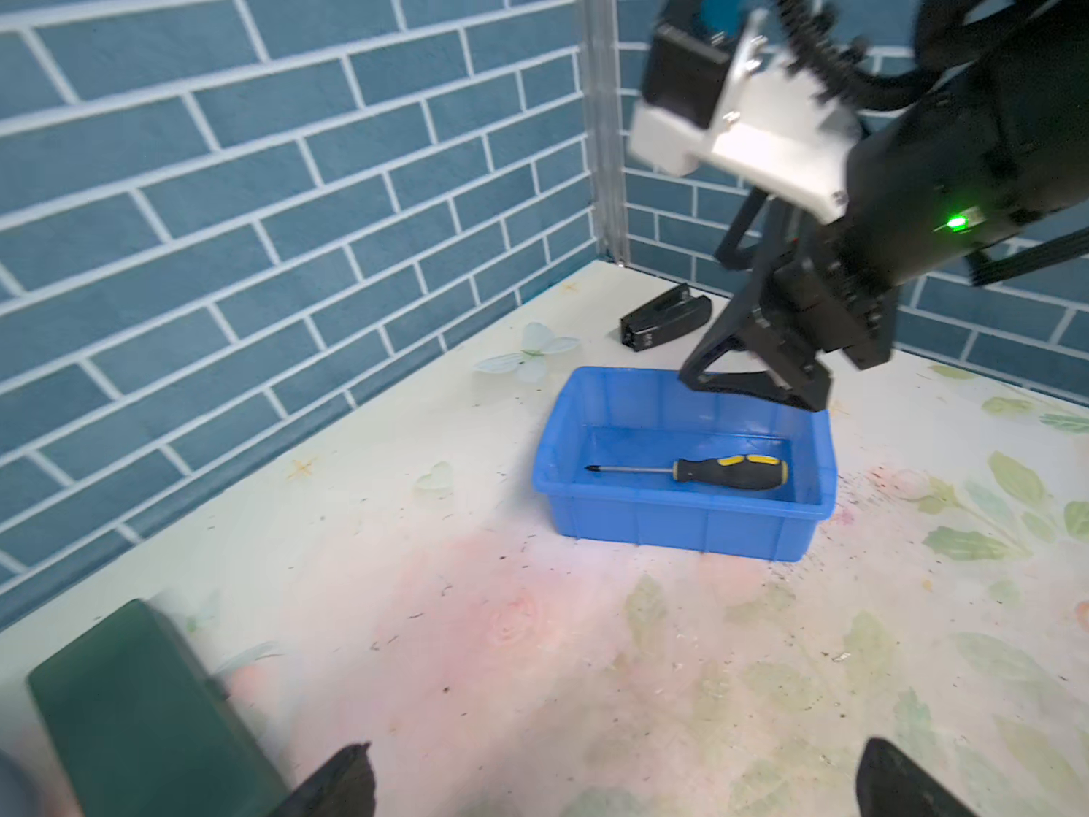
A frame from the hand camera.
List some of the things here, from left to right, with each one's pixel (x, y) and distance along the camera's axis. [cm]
1. blue plastic bin: [606, 415]; 43.7 cm
2. black yellow screwdriver: [755, 472]; 36.6 cm

